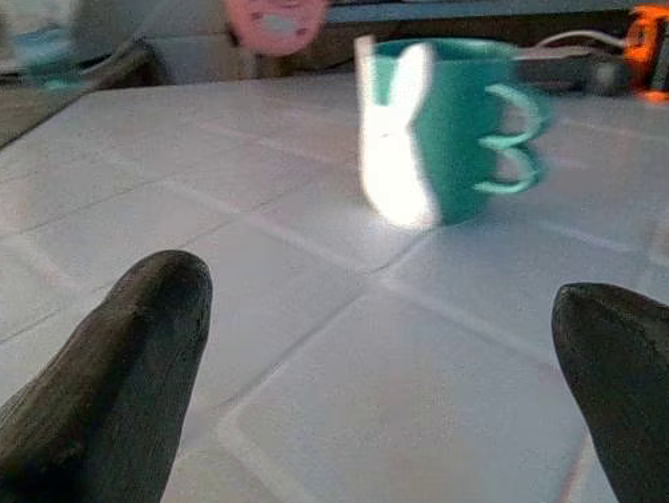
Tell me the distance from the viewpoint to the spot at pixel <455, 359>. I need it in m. 0.218 meters
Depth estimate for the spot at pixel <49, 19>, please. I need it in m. 0.695 meters
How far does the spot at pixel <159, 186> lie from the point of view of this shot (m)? 0.400 meters
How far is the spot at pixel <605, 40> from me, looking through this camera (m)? 0.624 meters
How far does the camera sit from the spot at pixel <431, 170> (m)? 0.275 meters
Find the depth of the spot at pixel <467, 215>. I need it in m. 0.297 meters
